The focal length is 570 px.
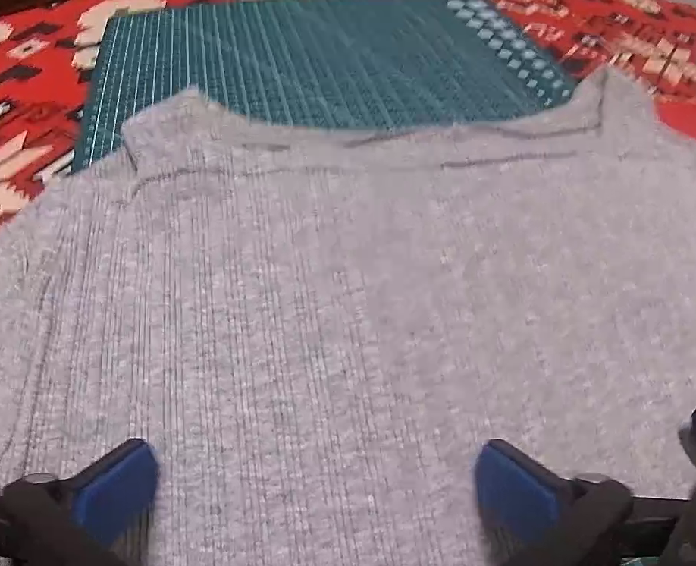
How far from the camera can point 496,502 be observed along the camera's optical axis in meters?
0.128

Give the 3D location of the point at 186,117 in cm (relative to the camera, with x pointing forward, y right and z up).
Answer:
(23.2, -6.9, 7.2)

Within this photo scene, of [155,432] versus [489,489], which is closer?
[489,489]

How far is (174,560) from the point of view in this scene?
0.134m

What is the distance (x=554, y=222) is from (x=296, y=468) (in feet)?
0.468

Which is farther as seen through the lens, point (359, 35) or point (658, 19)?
point (658, 19)

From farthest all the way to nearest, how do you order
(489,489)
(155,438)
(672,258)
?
(672,258) → (155,438) → (489,489)

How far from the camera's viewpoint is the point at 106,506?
10.4 centimetres

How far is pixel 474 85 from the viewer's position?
12.34 inches

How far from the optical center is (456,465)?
158 mm

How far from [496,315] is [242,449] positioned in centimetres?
9.7

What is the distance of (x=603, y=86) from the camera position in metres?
0.283

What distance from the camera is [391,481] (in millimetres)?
154

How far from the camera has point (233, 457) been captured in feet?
0.509

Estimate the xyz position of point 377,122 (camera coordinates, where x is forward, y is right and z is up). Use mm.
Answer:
(279, 16, 81)

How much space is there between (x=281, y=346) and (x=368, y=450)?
4.4 centimetres

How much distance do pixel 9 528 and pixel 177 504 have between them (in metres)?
0.072
